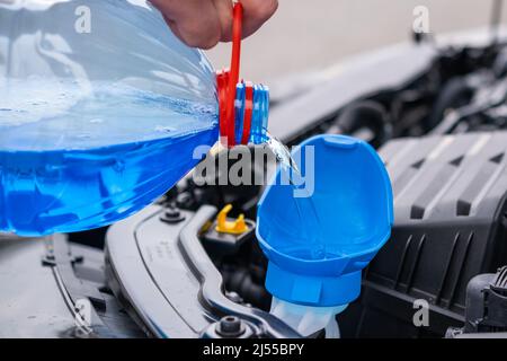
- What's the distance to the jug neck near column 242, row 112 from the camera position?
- 25.7 inches
